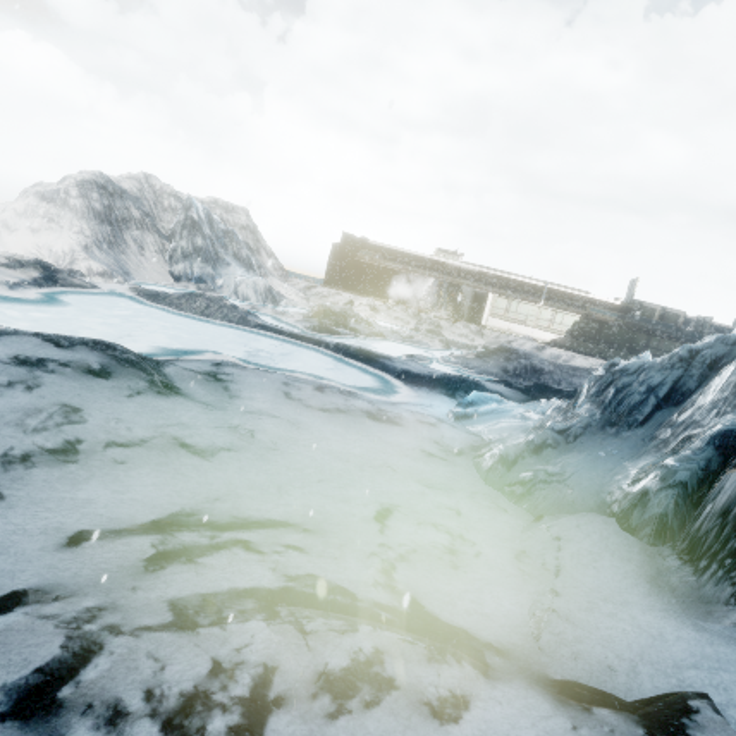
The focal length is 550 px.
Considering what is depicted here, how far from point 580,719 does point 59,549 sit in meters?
5.53

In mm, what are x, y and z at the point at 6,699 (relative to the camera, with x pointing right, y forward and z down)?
(-2577, 4065, 2370)

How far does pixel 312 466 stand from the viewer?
1022 centimetres

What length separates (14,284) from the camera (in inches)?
823

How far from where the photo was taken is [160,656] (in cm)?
454

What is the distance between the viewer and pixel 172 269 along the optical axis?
33.7m

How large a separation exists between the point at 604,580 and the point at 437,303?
148ft

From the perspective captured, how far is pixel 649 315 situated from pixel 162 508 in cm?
4304

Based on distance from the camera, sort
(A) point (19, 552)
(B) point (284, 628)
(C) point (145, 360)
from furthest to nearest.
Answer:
(C) point (145, 360) → (A) point (19, 552) → (B) point (284, 628)

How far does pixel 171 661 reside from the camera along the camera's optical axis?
4.50 m

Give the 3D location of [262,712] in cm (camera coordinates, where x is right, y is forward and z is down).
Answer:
(-78, 417, 259)

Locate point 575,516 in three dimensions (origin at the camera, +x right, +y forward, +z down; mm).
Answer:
(3691, 9586, 2645)

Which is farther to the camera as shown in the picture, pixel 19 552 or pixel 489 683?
pixel 19 552

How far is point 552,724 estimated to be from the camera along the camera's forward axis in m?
4.79

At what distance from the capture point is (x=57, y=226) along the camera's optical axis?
28.6 metres

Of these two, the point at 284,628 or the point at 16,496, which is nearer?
the point at 284,628

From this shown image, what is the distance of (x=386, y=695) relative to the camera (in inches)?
182

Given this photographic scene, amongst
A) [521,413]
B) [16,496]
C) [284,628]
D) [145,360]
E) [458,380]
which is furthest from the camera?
[458,380]

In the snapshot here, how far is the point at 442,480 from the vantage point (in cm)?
1124

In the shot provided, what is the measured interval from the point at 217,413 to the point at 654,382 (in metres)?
9.33

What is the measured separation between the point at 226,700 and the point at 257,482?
16.5 feet

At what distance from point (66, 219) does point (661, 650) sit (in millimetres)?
31537

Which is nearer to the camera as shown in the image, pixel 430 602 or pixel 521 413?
pixel 430 602
